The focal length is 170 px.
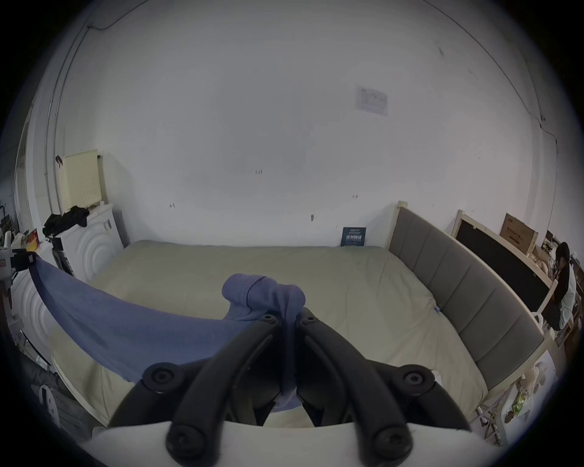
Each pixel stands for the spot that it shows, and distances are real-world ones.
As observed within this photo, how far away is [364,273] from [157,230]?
148.1 cm

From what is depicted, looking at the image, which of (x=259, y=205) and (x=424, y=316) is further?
(x=259, y=205)

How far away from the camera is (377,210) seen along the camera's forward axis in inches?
43.41

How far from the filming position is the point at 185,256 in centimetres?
93.9

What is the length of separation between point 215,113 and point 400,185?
4.214 ft

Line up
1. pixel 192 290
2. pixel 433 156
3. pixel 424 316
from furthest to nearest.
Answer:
pixel 433 156 > pixel 192 290 > pixel 424 316

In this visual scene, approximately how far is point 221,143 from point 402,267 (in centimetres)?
129.9

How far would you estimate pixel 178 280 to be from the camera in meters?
0.74

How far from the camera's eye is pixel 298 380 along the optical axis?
0.08 metres

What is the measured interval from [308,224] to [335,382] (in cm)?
109.1

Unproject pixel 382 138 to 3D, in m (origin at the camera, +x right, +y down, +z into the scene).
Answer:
(0.575, -0.606, 0.892)

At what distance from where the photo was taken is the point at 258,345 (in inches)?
2.65

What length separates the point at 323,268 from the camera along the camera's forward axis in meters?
0.91

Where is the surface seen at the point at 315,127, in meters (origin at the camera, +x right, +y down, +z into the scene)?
(0.135, -0.615, 0.872)

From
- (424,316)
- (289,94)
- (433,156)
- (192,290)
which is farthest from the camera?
(433,156)

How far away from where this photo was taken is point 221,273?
833 millimetres

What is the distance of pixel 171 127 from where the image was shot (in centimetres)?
79.9

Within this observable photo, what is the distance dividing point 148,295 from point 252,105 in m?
1.15

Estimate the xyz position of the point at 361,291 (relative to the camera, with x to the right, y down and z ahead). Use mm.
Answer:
(324, 270, 736)

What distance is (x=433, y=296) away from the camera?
0.62 meters

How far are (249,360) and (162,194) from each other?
4.381 ft

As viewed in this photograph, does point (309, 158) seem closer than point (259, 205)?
Yes

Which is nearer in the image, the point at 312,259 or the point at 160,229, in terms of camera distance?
the point at 312,259
